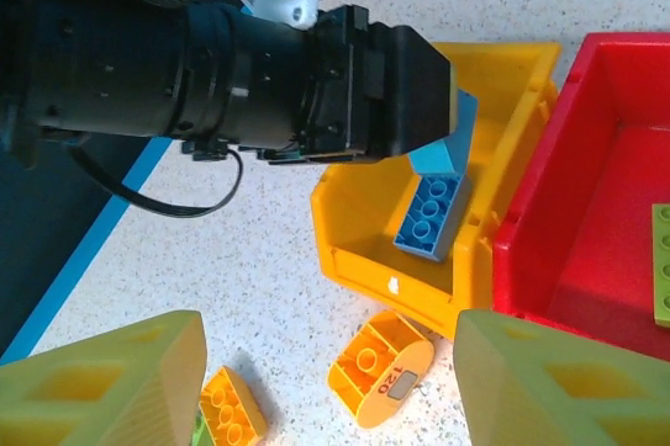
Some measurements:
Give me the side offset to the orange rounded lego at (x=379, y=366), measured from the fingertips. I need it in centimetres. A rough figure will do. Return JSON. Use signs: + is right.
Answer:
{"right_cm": 3}
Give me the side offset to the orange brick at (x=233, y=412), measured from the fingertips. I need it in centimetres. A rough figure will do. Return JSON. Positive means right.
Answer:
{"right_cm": -6}
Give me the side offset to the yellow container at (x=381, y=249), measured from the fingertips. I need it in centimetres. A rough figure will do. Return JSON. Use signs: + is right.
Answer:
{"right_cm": 4}
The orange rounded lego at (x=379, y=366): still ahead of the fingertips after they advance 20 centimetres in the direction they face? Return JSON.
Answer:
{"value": false}
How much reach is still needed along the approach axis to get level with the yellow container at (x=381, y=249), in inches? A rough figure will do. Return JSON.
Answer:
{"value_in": 9}
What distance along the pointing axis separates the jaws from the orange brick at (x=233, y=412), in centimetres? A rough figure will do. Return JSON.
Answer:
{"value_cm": 15}
